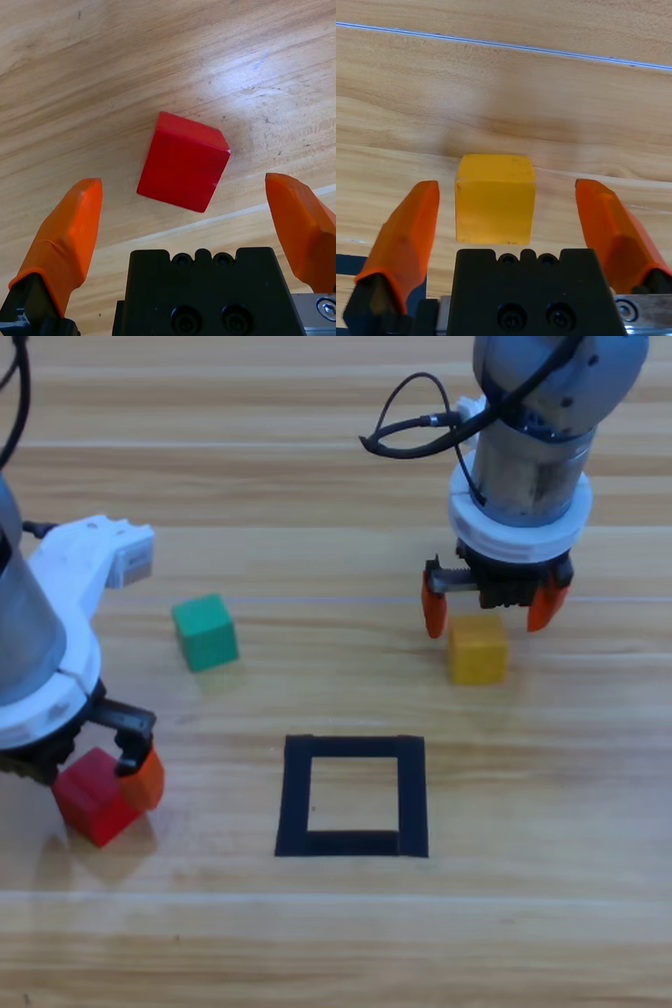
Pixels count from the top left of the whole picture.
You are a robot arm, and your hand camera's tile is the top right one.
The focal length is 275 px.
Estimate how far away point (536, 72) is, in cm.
14.8
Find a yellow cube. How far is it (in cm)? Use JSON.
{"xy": [495, 199], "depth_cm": 13.2}
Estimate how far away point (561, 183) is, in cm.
17.6
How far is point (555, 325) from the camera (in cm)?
6.4
